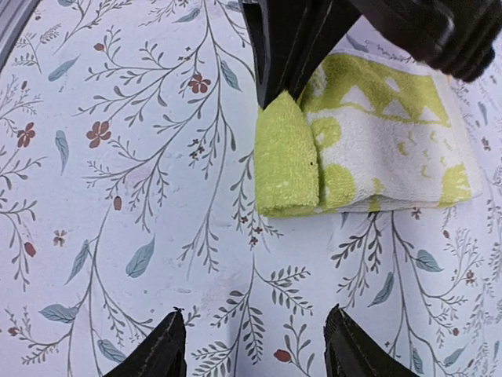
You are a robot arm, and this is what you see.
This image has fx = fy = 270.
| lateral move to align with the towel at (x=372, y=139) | Right by 76 mm |
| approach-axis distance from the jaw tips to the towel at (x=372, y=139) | 94 mm |
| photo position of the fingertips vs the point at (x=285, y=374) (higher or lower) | Higher |
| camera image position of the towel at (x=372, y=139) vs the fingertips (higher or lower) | Higher |
